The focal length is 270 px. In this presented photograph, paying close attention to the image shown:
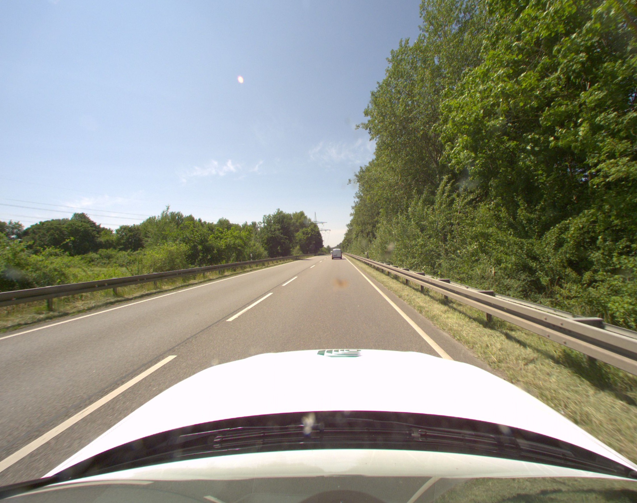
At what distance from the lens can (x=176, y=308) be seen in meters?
7.55

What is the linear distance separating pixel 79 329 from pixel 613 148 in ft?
37.5

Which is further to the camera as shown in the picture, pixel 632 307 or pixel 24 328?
pixel 24 328

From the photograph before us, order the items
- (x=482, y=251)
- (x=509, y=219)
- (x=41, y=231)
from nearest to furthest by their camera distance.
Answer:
1. (x=509, y=219)
2. (x=482, y=251)
3. (x=41, y=231)

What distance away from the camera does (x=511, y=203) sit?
365 inches

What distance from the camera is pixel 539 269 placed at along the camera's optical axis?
26.1 ft

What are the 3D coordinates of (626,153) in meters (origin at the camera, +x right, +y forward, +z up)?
(6.21, 4.98, 1.95)

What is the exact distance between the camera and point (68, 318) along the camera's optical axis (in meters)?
6.81

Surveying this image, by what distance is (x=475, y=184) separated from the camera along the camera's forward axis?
12122mm

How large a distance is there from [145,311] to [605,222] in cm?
1190

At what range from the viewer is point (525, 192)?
8.86m

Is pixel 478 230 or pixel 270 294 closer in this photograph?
pixel 270 294

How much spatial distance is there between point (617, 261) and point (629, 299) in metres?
1.25

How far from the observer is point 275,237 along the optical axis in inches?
1844

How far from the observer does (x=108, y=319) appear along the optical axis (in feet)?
21.7

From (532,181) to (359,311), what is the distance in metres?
7.70

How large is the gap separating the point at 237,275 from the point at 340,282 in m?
7.31

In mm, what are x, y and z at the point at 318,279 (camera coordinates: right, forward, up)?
(60, 14030, -1434)

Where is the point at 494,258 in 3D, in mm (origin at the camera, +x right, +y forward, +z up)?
(6729, 9836, -268)

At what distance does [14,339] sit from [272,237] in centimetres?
4150

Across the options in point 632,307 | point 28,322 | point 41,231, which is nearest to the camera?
point 632,307

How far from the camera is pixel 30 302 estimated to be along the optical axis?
725 cm
